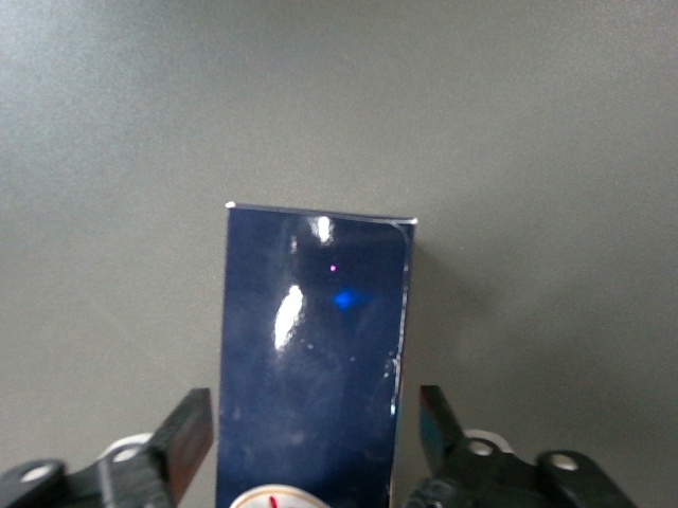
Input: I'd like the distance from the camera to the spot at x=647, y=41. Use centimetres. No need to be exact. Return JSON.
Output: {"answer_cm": 18}
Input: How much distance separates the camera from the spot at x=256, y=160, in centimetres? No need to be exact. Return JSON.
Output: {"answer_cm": 21}
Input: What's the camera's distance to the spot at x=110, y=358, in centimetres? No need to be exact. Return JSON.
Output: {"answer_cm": 23}
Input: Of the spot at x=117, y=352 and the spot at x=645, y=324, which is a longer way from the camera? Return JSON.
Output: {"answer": "spot at x=117, y=352"}
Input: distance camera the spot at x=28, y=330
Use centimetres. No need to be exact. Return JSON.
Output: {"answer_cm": 23}
